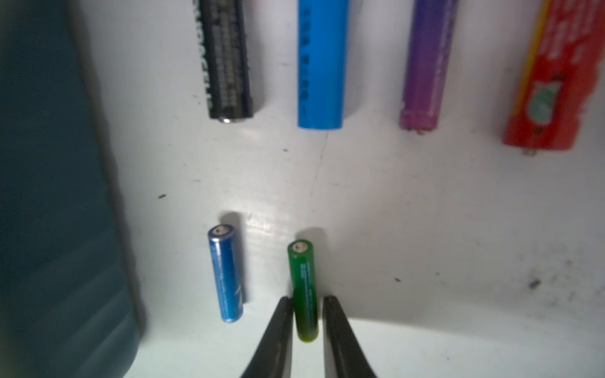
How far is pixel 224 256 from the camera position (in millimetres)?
86

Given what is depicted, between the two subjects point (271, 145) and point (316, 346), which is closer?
point (271, 145)

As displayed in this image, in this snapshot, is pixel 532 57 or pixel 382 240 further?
pixel 382 240

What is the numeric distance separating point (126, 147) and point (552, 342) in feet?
0.601

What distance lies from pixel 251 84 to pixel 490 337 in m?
0.131

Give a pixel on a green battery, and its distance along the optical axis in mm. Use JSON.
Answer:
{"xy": [302, 278], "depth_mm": 83}

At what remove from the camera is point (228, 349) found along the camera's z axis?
11.9 centimetres

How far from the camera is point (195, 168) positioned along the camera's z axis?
84 millimetres

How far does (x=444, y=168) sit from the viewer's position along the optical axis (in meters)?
0.069

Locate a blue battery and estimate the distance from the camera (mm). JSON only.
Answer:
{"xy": [226, 272], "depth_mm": 88}

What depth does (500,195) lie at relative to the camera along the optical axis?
6.9cm

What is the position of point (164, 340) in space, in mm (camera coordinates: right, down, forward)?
(-82, 84, 126)

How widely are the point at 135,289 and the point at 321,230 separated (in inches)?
4.27

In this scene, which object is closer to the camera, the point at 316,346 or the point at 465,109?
the point at 465,109

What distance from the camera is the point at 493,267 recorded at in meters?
0.077

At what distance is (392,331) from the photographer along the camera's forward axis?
3.73 inches

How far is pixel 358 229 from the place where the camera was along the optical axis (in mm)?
82

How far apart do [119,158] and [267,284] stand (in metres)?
0.080

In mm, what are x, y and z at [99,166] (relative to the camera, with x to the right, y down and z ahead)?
(-82, -8, 85)
